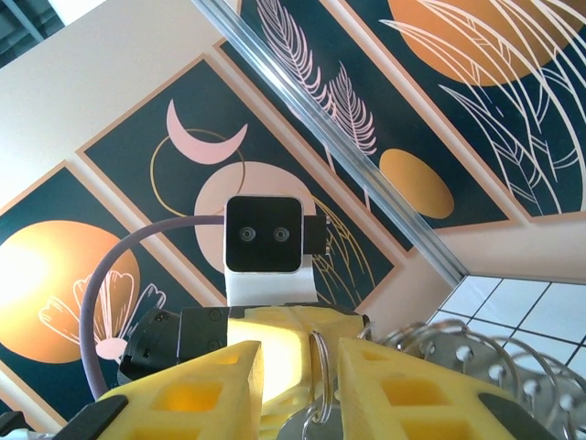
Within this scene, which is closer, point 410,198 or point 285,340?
point 285,340

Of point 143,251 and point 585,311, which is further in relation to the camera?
point 143,251

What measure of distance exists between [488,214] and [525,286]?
0.447ft

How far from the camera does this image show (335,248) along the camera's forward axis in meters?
0.783

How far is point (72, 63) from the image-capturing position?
699 millimetres

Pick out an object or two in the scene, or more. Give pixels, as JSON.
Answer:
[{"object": "wire ring", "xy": [320, 369]}]

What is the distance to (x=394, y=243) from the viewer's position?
810mm

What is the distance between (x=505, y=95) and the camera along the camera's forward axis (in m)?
0.430

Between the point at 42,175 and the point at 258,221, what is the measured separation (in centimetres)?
66.3

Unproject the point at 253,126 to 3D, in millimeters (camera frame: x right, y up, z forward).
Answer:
(-84, 207, 767)

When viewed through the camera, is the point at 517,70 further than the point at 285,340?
Yes

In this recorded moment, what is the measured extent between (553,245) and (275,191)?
1.635 ft

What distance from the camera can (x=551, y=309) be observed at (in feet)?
1.736

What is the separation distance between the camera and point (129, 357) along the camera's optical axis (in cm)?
23.1

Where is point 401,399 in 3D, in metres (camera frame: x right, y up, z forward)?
(0.021, -0.034, 0.070)

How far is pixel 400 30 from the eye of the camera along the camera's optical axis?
0.476m

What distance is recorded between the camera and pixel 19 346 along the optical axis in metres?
0.640

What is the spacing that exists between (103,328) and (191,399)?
707 mm
